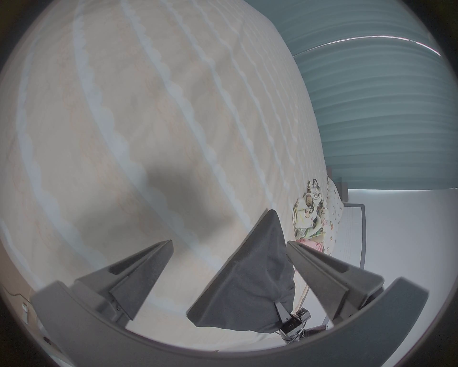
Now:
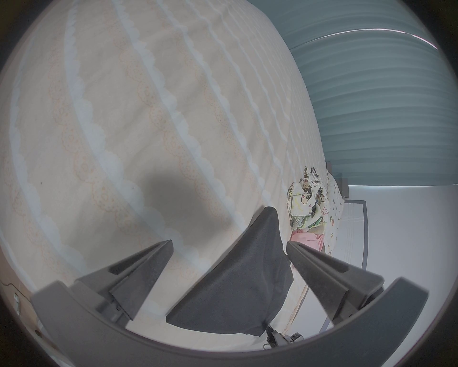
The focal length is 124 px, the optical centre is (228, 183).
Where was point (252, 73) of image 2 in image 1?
[268, 103]
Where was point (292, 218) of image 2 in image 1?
[296, 229]
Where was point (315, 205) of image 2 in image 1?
[317, 217]
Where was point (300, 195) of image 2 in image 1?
[304, 210]
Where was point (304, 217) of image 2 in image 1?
[307, 229]
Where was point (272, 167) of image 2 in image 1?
[283, 190]
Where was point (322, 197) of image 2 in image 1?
[323, 209]
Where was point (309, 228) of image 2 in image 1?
[310, 237]
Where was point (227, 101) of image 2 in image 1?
[252, 142]
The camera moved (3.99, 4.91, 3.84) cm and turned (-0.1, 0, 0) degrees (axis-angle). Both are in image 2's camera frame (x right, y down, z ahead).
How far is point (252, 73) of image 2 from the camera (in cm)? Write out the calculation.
Match in image 1: (268, 103)
Lens distortion: too large to triangulate
Depth by eye ≈ 20.3 cm
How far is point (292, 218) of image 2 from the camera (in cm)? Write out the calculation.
Match in image 1: (296, 229)
Lens distortion: too large to triangulate
Depth by eye ≈ 30.9 cm
